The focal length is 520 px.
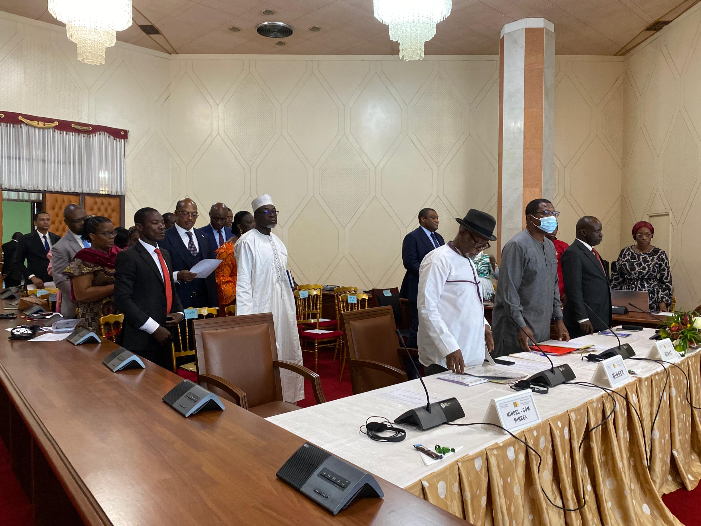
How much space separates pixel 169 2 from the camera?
630cm

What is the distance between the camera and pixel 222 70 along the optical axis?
7991mm

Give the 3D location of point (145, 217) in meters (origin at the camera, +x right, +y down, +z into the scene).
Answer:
(-1.23, -0.27, 3.12)

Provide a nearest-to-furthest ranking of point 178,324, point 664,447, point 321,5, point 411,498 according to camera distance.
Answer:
point 411,498, point 664,447, point 178,324, point 321,5

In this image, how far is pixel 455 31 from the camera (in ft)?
23.4

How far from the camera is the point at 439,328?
261 centimetres

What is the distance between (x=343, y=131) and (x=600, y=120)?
391 centimetres

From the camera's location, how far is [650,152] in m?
7.28

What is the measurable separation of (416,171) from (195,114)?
351 cm

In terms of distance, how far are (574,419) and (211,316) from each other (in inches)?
132

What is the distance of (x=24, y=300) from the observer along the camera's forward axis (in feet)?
14.6

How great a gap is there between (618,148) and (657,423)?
6531 mm

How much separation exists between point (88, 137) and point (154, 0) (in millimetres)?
2155

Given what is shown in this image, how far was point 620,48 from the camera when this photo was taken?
7.61 m

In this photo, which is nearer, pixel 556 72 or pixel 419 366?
pixel 419 366

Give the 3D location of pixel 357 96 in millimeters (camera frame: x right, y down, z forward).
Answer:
(105, -2574, 8071)

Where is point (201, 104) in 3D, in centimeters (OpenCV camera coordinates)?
(-228, -243, 798)

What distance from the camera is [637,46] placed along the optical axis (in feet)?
24.7

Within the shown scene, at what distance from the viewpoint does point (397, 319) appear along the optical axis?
5.48 metres

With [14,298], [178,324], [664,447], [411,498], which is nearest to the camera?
[411,498]

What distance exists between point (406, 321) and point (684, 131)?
4312 mm

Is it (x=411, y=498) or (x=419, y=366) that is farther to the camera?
(x=419, y=366)
